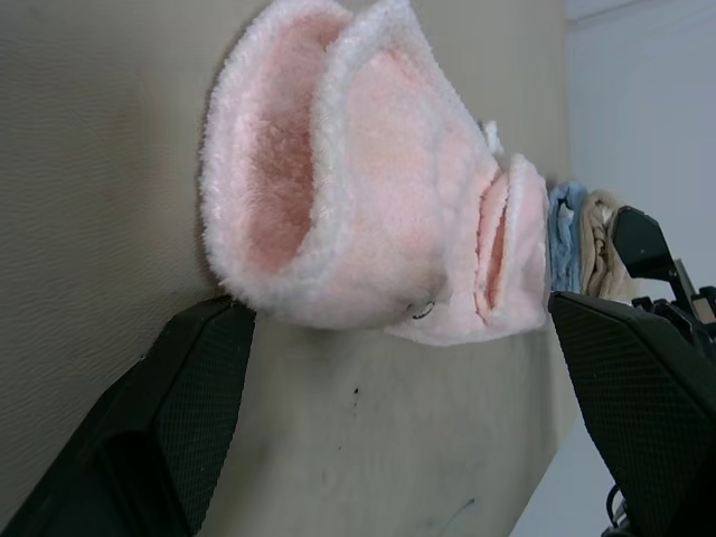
depth from camera for point [239, 308]
1) 1.6 inches
2) 0.8 inches
3) 0.4 inches
4) 3.2 inches
4
please estimate depth for point [271, 220]
1) 3.4 inches
2) 6.8 inches
1
Which sits further from the lens, point [646, 385] or point [188, 257]?
1) point [646, 385]
2) point [188, 257]
2
How far away from the viewer does point [179, 324] sit?
1) 2.9 inches
2) 1.5 inches
1
Depth to point [241, 141], please.
1) 3.6 inches
2) 1.9 inches
1
Range to point [234, 275]?
1) 3.3 inches
2) 0.7 inches
3) 1.6 inches
1
how far point [239, 308] from point [188, 257]
1) 0.4 inches
2) 0.8 inches
3) 0.2 inches
2
